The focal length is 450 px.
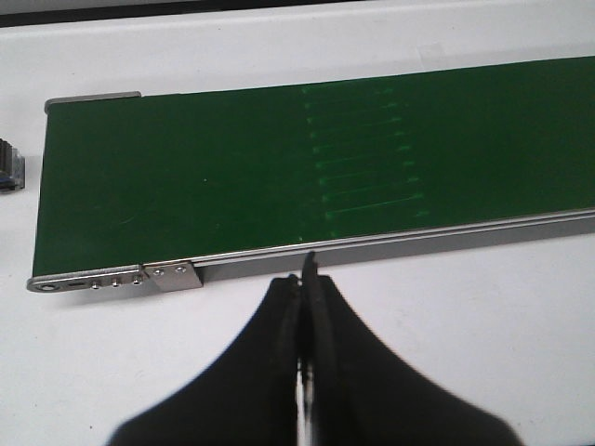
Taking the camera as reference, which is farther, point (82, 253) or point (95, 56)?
point (95, 56)

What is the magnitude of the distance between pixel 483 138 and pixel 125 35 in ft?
1.283

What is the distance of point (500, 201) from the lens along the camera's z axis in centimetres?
36.4

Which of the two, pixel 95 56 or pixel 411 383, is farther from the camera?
pixel 95 56

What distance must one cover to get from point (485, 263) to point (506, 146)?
0.107 m

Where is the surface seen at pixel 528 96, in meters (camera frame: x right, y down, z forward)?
(0.205, -0.095, 0.410)

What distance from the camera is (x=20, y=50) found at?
1.615 ft

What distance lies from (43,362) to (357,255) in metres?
0.273

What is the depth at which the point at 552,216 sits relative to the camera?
0.362 metres

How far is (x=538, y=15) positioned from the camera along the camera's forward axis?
1.815 feet

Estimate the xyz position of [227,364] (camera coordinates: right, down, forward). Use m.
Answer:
(-0.011, 0.025, 0.069)

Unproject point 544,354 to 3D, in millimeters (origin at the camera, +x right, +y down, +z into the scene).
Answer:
(206, 127, 384)

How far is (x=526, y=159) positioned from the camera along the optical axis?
0.382 metres

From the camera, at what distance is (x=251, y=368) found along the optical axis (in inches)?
2.69

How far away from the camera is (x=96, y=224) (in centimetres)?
34.2

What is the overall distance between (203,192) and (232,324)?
11.6 cm

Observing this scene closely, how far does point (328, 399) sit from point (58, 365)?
37.1cm

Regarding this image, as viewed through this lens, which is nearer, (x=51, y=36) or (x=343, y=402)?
(x=343, y=402)

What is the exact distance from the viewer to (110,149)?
1.213ft

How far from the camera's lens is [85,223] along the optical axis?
0.343m

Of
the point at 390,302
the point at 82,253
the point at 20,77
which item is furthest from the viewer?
the point at 20,77

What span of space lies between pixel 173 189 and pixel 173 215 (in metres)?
0.022

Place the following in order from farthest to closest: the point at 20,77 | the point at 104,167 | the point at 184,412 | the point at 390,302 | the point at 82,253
the point at 20,77 → the point at 390,302 → the point at 104,167 → the point at 82,253 → the point at 184,412
